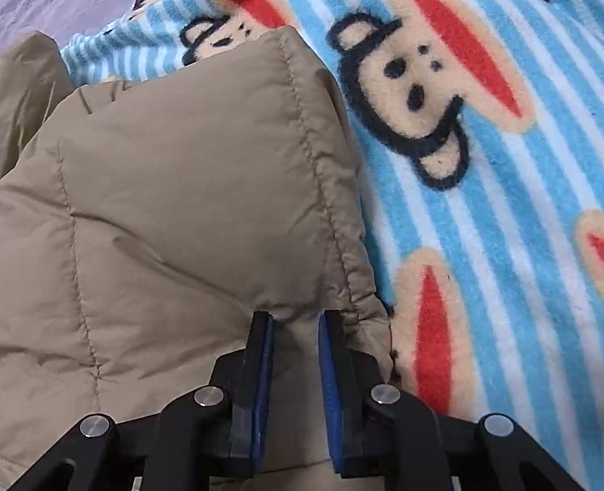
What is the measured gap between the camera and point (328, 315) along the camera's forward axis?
0.361 feet

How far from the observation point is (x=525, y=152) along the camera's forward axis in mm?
104

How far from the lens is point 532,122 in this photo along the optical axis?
10.4 centimetres

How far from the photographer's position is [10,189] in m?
0.133

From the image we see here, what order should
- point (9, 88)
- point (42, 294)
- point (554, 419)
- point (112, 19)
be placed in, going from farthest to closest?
point (112, 19)
point (9, 88)
point (42, 294)
point (554, 419)

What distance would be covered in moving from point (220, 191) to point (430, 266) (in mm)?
71

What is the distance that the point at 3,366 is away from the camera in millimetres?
113

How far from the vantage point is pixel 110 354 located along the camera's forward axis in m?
0.109

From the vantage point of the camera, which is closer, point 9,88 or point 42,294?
point 42,294

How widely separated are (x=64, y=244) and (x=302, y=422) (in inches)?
4.10

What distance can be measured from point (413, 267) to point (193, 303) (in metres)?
0.072

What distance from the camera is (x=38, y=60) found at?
17.8cm

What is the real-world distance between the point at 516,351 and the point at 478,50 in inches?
4.12

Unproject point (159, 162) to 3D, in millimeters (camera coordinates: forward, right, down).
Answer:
(117, -47, -27)

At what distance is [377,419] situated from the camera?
0.249 feet

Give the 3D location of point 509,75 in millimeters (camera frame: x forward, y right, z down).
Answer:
(108, 74, -59)

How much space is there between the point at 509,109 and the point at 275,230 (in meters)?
0.088

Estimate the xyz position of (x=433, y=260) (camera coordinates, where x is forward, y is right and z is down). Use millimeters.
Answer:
(119, 43, 5)

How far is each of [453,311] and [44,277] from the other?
145 mm

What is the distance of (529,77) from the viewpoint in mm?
105

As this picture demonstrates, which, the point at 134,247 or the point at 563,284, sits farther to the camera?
the point at 134,247

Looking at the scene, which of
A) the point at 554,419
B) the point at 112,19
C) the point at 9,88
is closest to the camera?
the point at 554,419

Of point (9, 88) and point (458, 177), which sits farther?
point (9, 88)
